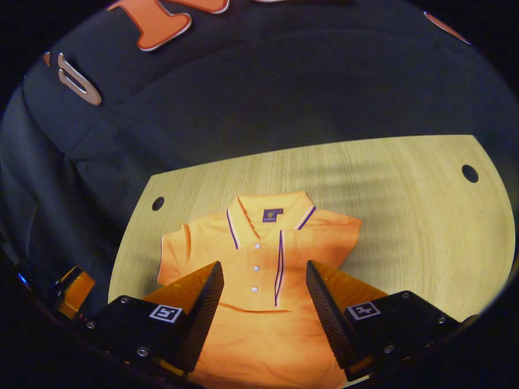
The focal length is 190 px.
From the lens, the orange polo shirt is about 218 mm away.
Taking its longest dimension, the striped collar measures about 165 mm.
